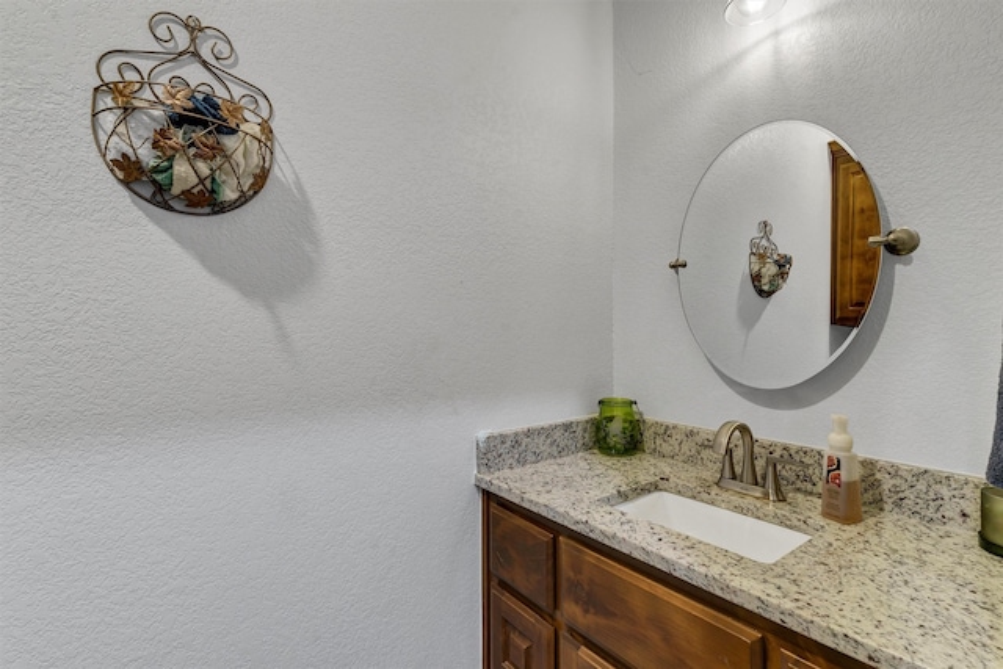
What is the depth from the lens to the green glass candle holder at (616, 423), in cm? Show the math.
Edges: (618, 397), (618, 456)
True span across the view ≈ 17.6 cm
Span in the image = 456 − 397 = 59 px
Focal length ≈ 480 px
Distance from the camera = focal length × true span ÷ span in the image = 480 × 17.6 ÷ 59 = 143.2 cm
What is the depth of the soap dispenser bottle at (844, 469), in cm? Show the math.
Edges: (842, 415), (842, 523)
True span across the view ≈ 21.7 cm
Span in the image = 523 − 415 = 108 px
Distance from the camera = focal length × true span ÷ span in the image = 480 × 21.7 ÷ 108 = 96.4 cm
